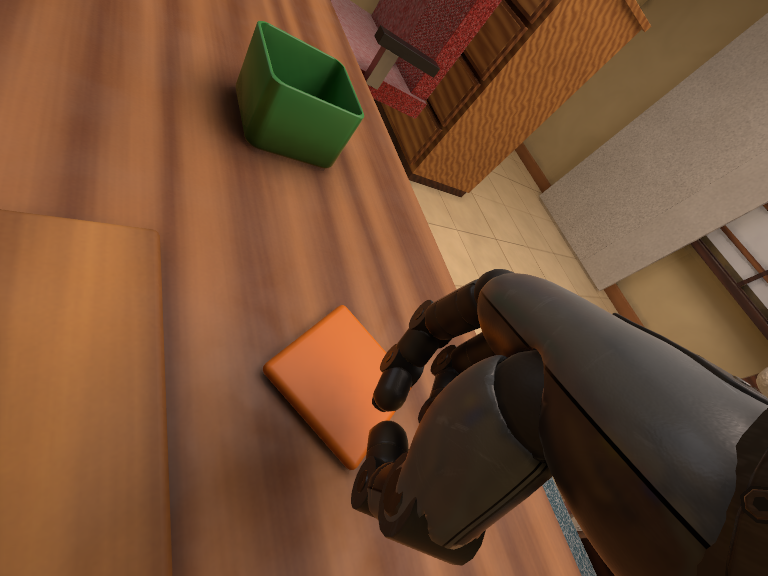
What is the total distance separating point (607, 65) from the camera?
136.19 inches

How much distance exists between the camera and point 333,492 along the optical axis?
0.19 m

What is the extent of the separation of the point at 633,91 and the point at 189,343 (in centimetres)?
428.9

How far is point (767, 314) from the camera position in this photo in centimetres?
256.5

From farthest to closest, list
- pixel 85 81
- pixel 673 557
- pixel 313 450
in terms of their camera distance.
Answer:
pixel 85 81 → pixel 313 450 → pixel 673 557

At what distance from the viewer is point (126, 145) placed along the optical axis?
0.729 ft

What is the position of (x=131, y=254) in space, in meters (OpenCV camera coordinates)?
(-0.124, -0.016, 0.178)

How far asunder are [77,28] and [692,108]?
3.71 m

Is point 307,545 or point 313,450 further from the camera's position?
point 313,450

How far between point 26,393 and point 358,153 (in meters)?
0.32

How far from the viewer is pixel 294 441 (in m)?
0.19

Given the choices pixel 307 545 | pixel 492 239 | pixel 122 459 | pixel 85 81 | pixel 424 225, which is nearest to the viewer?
pixel 122 459

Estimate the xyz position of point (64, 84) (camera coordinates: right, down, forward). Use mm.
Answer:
(-193, -123, 219)

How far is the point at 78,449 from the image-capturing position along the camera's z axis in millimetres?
131

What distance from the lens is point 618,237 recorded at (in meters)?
3.04

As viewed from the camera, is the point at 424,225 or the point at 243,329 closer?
the point at 243,329

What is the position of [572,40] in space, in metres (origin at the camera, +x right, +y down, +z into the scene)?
(0.876, -1.150, 1.684)

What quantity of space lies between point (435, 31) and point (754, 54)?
2599 mm

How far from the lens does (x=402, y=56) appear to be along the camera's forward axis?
1.31 meters

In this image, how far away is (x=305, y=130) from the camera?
0.935ft

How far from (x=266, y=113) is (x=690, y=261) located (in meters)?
3.67

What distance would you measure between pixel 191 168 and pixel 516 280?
226 millimetres

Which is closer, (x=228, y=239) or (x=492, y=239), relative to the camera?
(x=228, y=239)
